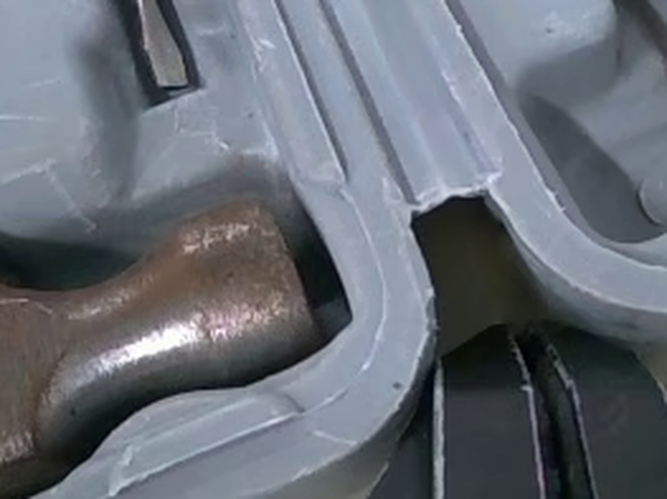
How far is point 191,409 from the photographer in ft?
0.278

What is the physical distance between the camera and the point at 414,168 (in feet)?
0.301

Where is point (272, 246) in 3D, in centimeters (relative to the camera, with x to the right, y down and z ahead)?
(-0.5, 0.0, 9.2)

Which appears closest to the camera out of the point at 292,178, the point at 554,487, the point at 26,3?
the point at 554,487

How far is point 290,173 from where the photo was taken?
0.095m

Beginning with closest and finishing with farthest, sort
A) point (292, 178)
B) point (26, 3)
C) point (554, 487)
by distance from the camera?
point (554, 487) → point (292, 178) → point (26, 3)

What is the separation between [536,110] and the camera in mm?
99

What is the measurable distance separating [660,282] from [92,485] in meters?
0.049

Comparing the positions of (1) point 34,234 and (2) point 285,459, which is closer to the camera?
(2) point 285,459

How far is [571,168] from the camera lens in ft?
0.330

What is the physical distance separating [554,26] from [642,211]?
21 mm

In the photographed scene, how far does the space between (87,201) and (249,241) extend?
23 millimetres

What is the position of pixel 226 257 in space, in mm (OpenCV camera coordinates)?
(-10, 1, 92)

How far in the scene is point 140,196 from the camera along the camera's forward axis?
0.106 m

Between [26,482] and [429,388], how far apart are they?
37mm

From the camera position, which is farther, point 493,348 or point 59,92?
point 59,92

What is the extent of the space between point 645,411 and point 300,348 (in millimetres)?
30

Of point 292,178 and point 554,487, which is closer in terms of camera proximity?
point 554,487

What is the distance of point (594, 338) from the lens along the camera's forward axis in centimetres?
8.8

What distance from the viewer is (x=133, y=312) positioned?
9.2 cm

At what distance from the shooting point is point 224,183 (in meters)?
0.105

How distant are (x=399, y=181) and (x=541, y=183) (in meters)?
0.013

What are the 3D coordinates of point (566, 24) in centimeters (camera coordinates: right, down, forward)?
(2.3, -2.3, 9.9)
